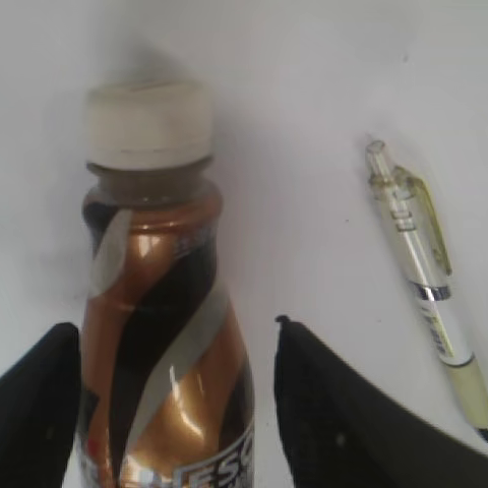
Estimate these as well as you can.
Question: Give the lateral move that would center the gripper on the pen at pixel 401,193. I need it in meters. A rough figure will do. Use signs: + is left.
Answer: -0.07

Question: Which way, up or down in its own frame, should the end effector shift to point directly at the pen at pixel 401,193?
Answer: up

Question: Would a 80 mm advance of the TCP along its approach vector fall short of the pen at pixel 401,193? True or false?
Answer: False.

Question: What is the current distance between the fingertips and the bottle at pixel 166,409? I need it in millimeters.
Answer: 18

